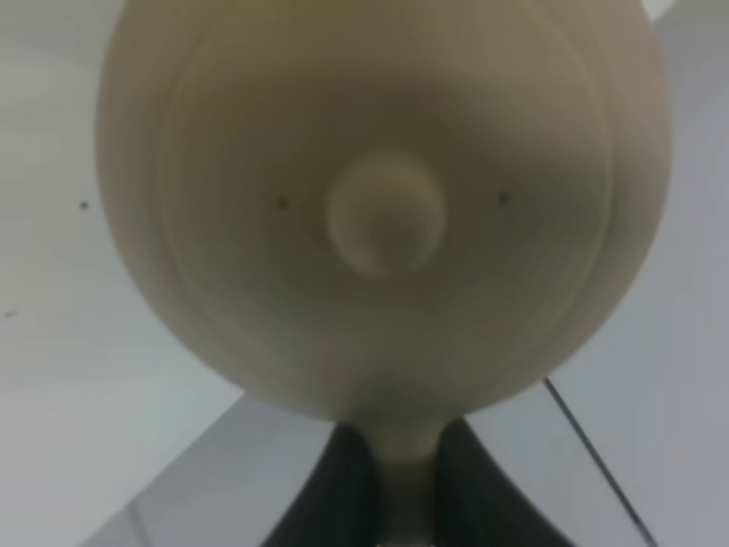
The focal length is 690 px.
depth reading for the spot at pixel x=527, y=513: 3 in
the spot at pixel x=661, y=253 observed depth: 18 in
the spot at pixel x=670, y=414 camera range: 18 in
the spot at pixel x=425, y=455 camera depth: 4 in
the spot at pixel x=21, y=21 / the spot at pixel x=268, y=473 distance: 18 in
